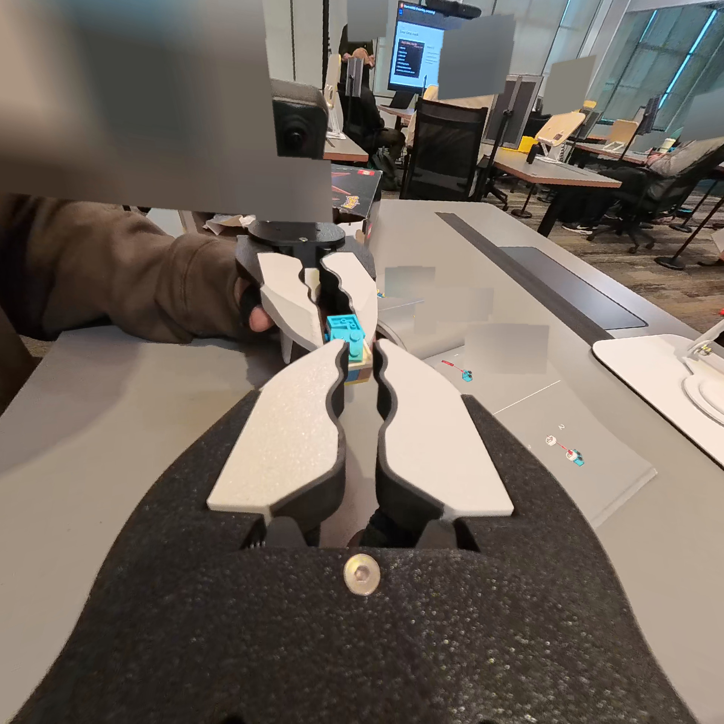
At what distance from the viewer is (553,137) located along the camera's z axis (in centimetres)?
233.3

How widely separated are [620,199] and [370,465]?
13.781 feet

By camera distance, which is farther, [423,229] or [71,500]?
[423,229]

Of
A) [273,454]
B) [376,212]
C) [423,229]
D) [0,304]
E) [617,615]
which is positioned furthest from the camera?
[423,229]

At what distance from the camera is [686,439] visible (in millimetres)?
275

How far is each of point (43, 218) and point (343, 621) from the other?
1.282 ft

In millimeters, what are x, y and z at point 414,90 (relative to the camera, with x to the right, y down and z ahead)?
(850, -4357, 4871)

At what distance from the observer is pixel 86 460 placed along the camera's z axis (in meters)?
0.207

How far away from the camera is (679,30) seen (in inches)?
185.09

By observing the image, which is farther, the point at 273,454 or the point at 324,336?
the point at 324,336

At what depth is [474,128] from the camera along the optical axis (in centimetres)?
181.5

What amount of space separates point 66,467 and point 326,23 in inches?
140.84

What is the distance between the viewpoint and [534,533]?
0.060m

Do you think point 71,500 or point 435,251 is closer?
point 71,500

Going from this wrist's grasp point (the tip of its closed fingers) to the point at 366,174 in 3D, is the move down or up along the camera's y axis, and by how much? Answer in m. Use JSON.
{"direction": "up", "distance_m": 0.346}

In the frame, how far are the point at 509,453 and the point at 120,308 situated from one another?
338mm

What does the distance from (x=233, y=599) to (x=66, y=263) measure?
35.7 cm

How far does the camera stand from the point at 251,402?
90 mm

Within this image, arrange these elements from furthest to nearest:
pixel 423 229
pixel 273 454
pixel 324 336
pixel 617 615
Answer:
1. pixel 423 229
2. pixel 324 336
3. pixel 273 454
4. pixel 617 615

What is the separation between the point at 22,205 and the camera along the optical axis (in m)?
0.258

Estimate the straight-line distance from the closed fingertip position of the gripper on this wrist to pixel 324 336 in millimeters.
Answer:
25

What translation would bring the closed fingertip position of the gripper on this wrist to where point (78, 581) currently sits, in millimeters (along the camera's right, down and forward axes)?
(-150, 124, 17)

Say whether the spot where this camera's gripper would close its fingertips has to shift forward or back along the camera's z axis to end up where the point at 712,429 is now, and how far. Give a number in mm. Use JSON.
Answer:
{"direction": "forward", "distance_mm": 136}

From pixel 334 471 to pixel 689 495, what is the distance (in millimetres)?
315

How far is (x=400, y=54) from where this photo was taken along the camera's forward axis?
14.894 ft

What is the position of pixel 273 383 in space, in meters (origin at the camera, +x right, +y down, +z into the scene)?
(-0.029, 0.007, 0.099)

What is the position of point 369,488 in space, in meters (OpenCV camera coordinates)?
(0.005, 0.089, 0.214)
